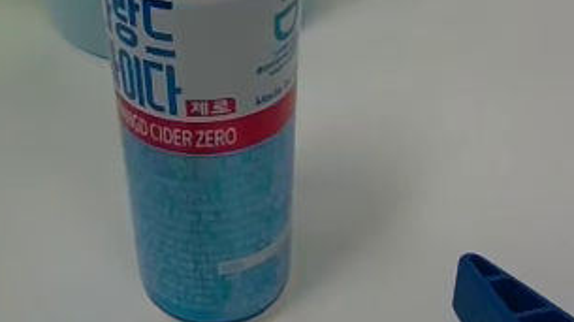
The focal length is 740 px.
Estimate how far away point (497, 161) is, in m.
0.301
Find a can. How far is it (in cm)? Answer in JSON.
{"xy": [204, 17], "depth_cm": 17.1}
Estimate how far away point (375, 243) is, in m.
0.269
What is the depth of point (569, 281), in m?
0.250
